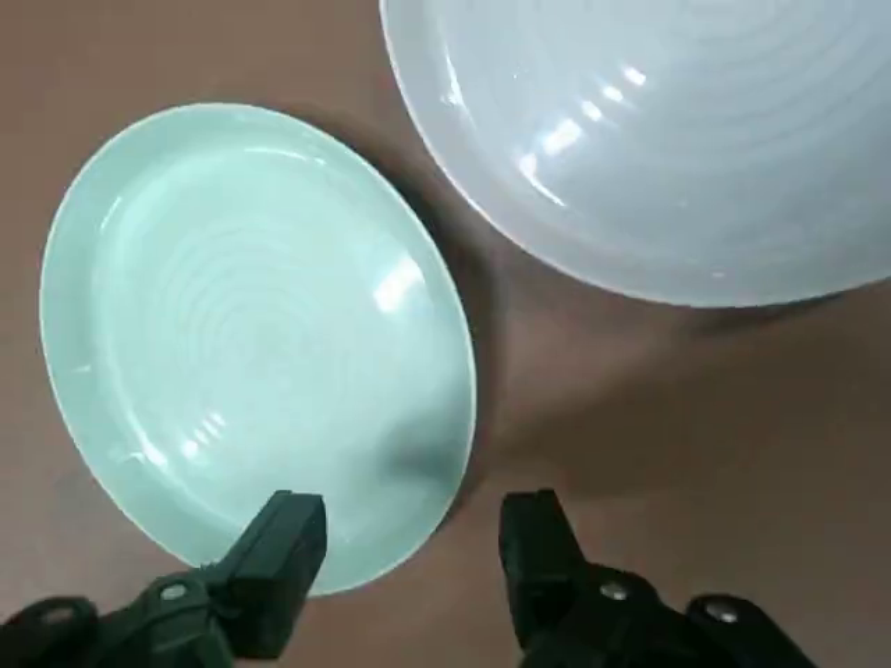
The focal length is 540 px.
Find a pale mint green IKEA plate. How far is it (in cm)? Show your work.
Pixel: (255, 334)
Edge pixels: (143, 120), (372, 578)
Size in pixels = √((372 − 143)² + (578 − 120)²) = 512 px
True size ≈ 18.4 cm
Depth = focal length × true size ÷ size in pixels = 540 × 18.4 ÷ 512 = 19.4 cm
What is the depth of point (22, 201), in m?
0.24
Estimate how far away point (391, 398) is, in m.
0.20
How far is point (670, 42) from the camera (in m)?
0.15
